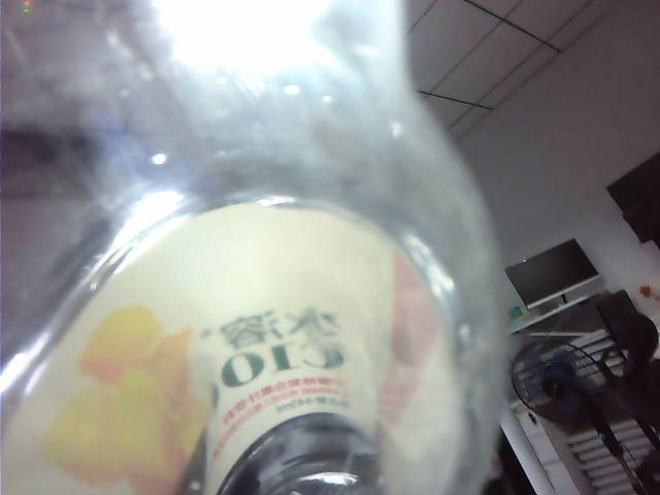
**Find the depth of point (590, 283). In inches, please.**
130.5 in

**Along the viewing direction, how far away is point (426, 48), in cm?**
273.0 cm

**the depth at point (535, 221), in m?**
3.567 m

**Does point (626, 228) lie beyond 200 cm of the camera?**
yes

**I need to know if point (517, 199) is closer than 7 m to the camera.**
yes

